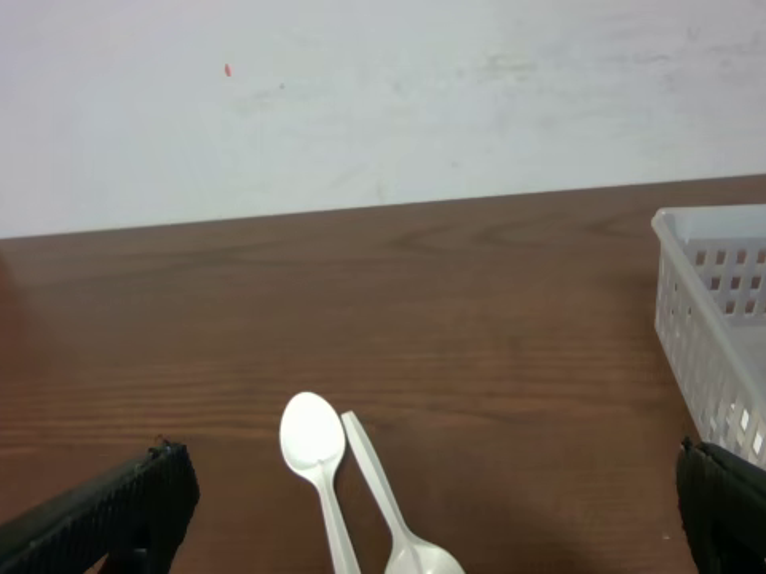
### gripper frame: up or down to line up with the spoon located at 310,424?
Shift down.

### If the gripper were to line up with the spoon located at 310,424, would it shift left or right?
left

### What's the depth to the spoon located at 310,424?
12.4 inches from the camera.

